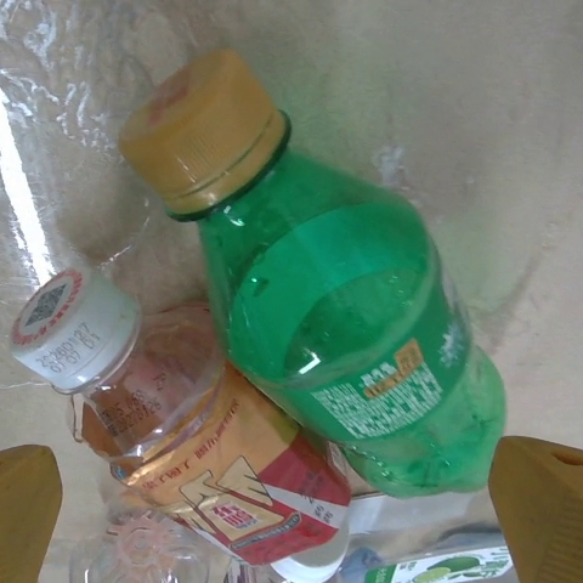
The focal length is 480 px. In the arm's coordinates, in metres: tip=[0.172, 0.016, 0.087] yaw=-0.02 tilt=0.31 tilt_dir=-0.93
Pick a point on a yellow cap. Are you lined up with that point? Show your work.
Yellow cap: at (205, 134)
Going straight down, the gripper lands at: (250, 369)
Offset right in the picture ≈ -0.005 m
Offset up in the picture ≈ 0.055 m
Picture right, in the arm's axes = (cos(yaw), sin(yaw)) = (cos(-0.02), sin(-0.02)) = (1.000, -0.020)
Picture up, in the arm's axes = (-sin(yaw), cos(yaw)) = (0.020, 1.000)
Move = offset right × picture right + offset up × picture up = -0.005 × (1.000, -0.020) + 0.055 × (0.020, 1.000) = (-0.004, 0.055) m
Goal = tip + move = (0.172, 0.016) + (-0.004, 0.055) = (0.168, 0.071) m
Length of the move = √((-0.004)² + 0.055²) = 0.055 m
Lined up (within 0.02 m)? 0.055 ≥ 0.02, so no
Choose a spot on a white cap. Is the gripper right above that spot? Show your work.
White cap: at (74, 329)
Going straight down, the gripper lands at: (250, 369)
Offset right in the picture ≈ -0.040 m
Offset up in the picture ≈ 0.005 m
Picture right, in the arm's axes = (cos(yaw), sin(yaw)) = (cos(-0.02), sin(-0.02)) = (1.000, -0.020)
Picture up, in the arm's axes = (-sin(yaw), cos(yaw)) = (0.020, 1.000)
Move = offset right × picture right + offset up × picture up = -0.040 × (1.000, -0.020) + 0.005 × (0.020, 1.000) = (-0.040, 0.006) m
Goal = tip + move = (0.172, 0.016) + (-0.040, 0.006) = (0.132, 0.022) m
Length of the move = √((-0.040)² + 0.006²) = 0.040 m
Lined up (within 0.02 m)? 0.040 ≥ 0.02, so no
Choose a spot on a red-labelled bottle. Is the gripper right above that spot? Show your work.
Red-labelled bottle: at (215, 456)
Going straight down, the gripper lands at: (250, 369)
Offset right in the picture ≈ -0.010 m
Offset up in the picture ≈ -0.035 m
Picture right, in the arm's axes = (cos(yaw), sin(yaw)) = (cos(-0.02), sin(-0.02)) = (1.000, -0.020)
Picture up, in the arm's axes = (-sin(yaw), cos(yaw)) = (0.020, 1.000)
Move = offset right × picture right + offset up × picture up = -0.010 × (1.000, -0.020) + (-0.035) × (0.020, 1.000) = (-0.011, -0.035) m
Goal = tip + move = (0.172, 0.016) + (-0.011, -0.035) = (0.161, -0.019) m
Length of the move = √((-0.011)² + (-0.035)²) = 0.037 m
Lined up (within 0.02 m)? 0.037 ≥ 0.02, so no
